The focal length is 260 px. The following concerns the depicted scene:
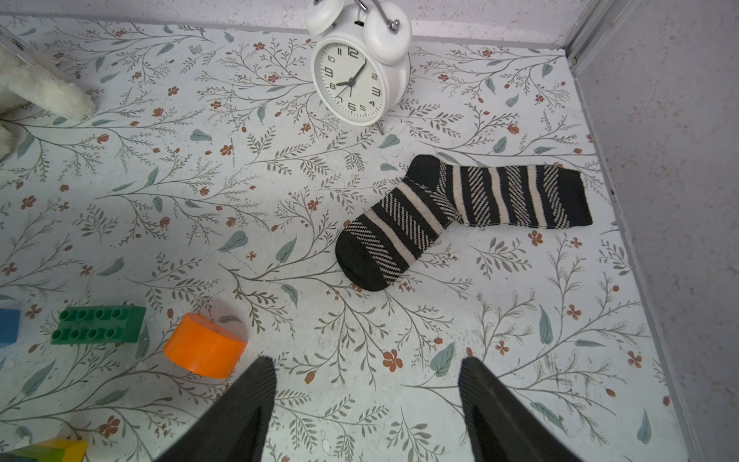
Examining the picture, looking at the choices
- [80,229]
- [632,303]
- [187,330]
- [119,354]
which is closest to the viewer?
[187,330]

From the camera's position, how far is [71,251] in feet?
0.956

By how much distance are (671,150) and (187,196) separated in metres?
0.593

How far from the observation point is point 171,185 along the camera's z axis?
0.323 m

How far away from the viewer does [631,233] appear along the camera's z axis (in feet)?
1.142

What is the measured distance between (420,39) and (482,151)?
24.7cm

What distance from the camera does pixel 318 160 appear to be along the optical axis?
1.115 feet

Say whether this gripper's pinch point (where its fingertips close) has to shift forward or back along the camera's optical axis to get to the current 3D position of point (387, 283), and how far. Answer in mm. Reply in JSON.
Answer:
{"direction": "forward", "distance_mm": 178}

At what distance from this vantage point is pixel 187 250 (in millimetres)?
292

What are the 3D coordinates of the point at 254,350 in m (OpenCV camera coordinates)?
(-0.110, 0.114, 0.255)

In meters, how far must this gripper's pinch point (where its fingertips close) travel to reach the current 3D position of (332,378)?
0.176

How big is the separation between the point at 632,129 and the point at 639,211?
0.359 feet

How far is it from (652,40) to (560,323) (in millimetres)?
378

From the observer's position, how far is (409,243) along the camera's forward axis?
0.955 feet

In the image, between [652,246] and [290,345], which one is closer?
[290,345]

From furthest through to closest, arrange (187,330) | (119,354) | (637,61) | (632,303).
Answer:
(637,61), (632,303), (119,354), (187,330)

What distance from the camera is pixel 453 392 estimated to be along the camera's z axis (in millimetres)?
243

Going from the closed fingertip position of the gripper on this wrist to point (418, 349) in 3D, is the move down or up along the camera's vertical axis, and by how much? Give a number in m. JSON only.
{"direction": "down", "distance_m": 0.063}

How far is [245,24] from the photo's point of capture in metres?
0.469

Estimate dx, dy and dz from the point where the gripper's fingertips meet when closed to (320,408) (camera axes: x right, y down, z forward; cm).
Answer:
(-4.3, 10.5, 14.2)

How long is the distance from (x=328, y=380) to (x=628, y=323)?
1.020 ft

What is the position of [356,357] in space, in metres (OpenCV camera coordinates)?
(-0.010, 0.120, 0.253)

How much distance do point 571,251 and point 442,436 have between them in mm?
232

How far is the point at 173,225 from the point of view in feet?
0.995

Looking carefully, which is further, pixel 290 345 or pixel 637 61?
pixel 637 61

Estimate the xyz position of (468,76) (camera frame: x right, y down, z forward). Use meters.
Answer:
(0.158, -0.216, 0.399)

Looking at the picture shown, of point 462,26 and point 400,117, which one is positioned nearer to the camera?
point 400,117
